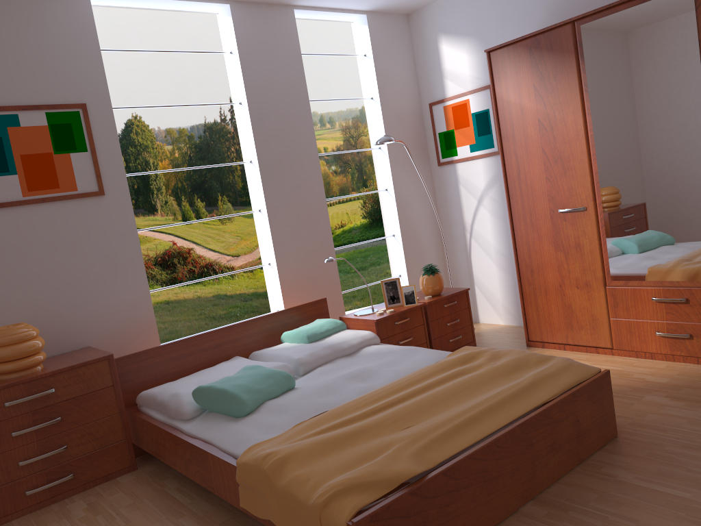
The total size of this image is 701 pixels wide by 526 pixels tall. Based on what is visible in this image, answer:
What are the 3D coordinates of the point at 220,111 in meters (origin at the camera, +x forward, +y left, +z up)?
(6.10, 1.31, 1.52)

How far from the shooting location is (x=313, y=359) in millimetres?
3324

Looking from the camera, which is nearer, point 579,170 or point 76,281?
point 76,281

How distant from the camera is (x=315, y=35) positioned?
646 centimetres

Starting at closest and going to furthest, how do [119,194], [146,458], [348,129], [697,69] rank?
[697,69]
[146,458]
[119,194]
[348,129]

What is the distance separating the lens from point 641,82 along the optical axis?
3.23 m

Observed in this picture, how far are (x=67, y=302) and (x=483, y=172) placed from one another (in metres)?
3.07

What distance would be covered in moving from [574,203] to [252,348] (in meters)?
2.15

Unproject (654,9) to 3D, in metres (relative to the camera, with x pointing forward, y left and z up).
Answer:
(3.11, -1.56, 1.30)

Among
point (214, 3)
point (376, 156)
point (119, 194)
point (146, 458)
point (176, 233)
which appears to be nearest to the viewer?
point (146, 458)

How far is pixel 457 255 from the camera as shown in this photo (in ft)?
16.7

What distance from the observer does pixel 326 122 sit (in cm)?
655

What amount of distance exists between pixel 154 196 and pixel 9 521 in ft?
11.5

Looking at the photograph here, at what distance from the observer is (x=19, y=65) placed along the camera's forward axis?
320 cm

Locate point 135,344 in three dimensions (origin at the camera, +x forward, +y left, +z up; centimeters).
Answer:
(355, 126, -47)

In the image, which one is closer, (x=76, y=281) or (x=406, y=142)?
(x=76, y=281)

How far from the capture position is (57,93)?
3.31 m

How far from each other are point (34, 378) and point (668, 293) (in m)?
3.29

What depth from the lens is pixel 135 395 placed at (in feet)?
10.8

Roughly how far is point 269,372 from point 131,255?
1.19m

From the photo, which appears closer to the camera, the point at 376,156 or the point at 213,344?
the point at 213,344

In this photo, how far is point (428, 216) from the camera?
5.09 meters

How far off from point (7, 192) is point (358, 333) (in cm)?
204
